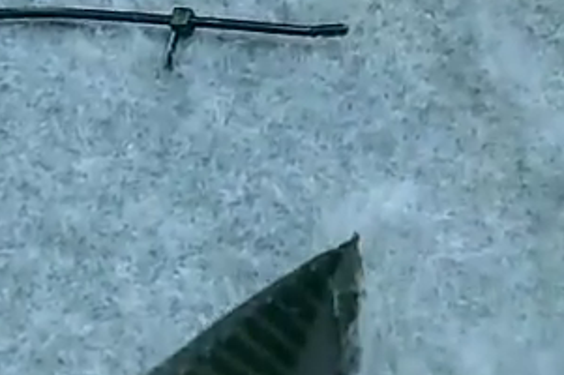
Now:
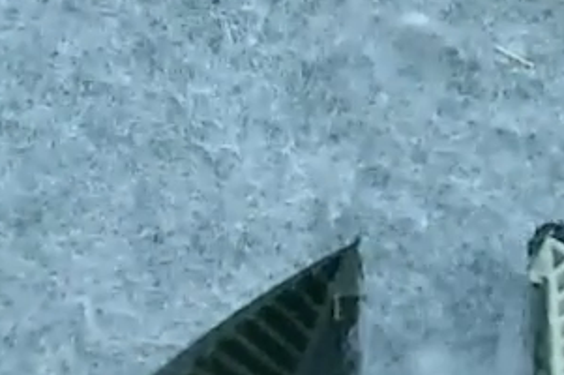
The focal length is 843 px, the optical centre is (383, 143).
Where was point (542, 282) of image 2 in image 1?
on the gripper
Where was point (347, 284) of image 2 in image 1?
on the gripper
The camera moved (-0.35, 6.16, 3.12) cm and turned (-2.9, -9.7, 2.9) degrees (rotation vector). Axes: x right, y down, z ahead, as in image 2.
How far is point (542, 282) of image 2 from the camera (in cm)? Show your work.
In image 1: it moves with the camera, so can't triangulate
Depth by eye ≈ 12.2 cm
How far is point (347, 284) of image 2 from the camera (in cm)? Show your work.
In image 1: it moves with the camera, so can't triangulate
Depth by eye ≈ 13.2 cm
